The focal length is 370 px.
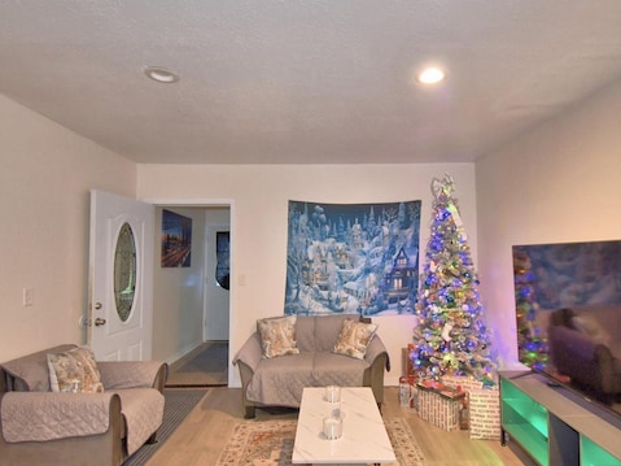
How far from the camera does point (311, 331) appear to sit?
3.99 metres

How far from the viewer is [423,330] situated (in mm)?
3637

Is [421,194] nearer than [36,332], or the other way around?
[36,332]

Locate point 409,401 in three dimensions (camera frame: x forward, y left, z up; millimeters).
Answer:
(3536, -982, -1668)

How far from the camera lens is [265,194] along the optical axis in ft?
14.5

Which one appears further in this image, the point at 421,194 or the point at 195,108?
the point at 421,194

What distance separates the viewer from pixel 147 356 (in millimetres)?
4112

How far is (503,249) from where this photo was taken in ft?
11.8

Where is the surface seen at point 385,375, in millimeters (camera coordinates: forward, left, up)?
(4248, -898, -1686)

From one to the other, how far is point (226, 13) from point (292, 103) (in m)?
0.99

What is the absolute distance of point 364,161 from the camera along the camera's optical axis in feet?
13.8

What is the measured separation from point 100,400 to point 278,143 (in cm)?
245

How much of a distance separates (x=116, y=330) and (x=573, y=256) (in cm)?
384

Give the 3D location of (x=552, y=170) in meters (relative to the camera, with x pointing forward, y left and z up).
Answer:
(2.77, -1.90, 0.49)

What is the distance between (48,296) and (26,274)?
0.29m

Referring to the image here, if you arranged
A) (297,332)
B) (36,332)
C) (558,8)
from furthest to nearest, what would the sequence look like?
(297,332), (36,332), (558,8)

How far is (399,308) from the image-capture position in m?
4.22

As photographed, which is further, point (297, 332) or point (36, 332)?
point (297, 332)

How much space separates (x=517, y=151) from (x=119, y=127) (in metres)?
3.52

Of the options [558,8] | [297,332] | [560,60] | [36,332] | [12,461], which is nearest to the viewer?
[558,8]

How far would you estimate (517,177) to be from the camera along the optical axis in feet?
10.8

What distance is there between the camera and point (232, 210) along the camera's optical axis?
4407 millimetres

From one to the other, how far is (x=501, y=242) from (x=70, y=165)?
4.10m
